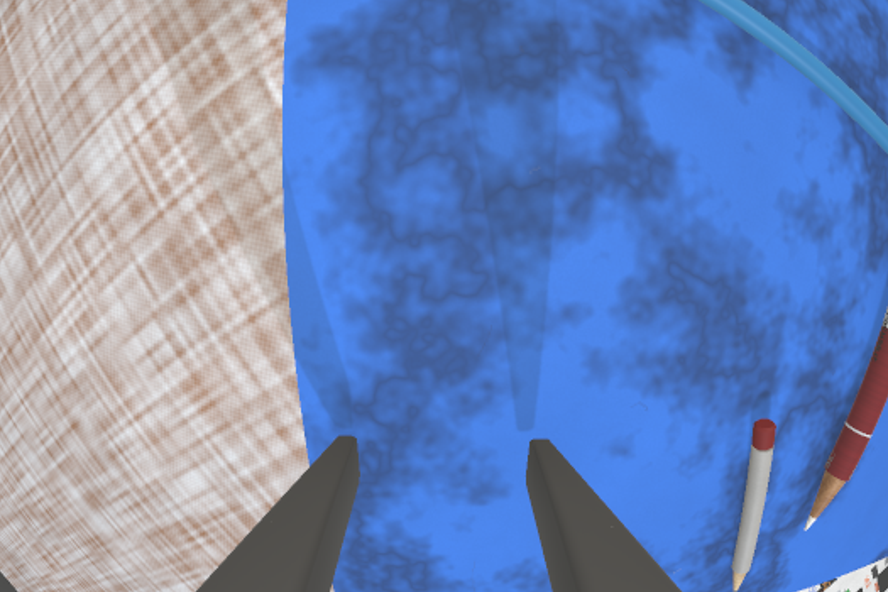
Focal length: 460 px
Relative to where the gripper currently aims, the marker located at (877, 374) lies 6.4 inches right and 0.9 inches up.
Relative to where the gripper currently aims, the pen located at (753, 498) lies 4.5 inches right and 1.0 inches down.
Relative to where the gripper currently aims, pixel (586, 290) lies 1.5 inches right and 1.8 inches up.
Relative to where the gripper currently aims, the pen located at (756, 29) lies 3.5 inches right and 5.1 inches up.
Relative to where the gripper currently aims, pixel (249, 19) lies 2.1 inches left and 4.9 inches up.
